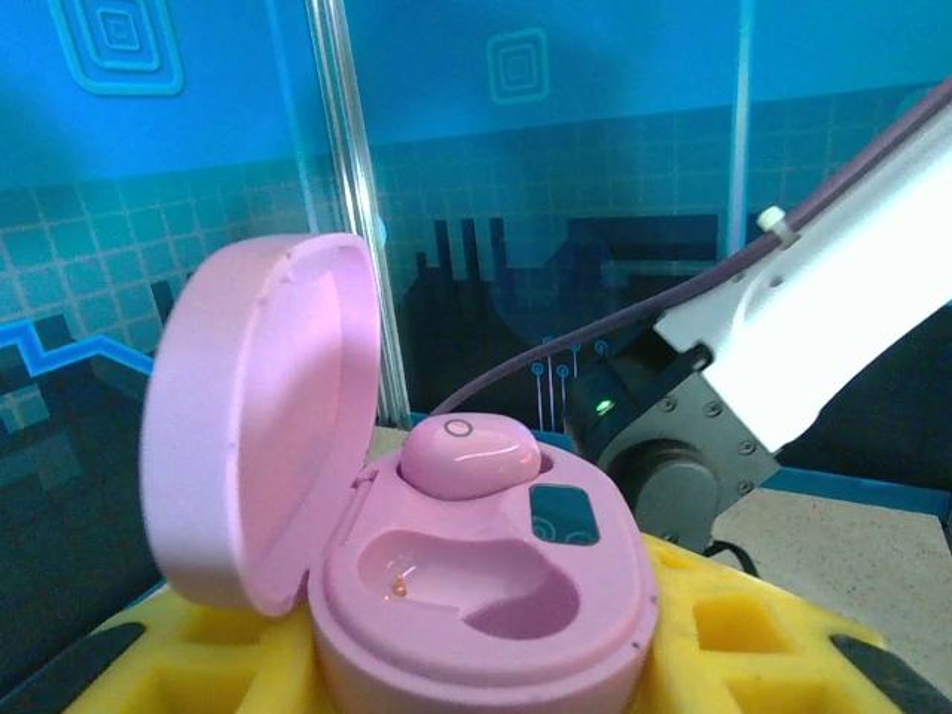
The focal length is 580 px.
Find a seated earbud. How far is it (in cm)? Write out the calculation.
Position in the image: (469, 454)
Edges: (400, 457), (540, 457)
Span in the image = 540 - 400 = 140 px
Real span: about 2.0 cm
Distance = focal length * real span / span in the image = 580 * 2.0 / 140 = 8.3 cm
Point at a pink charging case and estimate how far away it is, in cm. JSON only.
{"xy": [491, 595], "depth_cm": 6.4}
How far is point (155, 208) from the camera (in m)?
0.59
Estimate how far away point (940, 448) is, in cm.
60.4
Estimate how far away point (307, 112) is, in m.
0.76
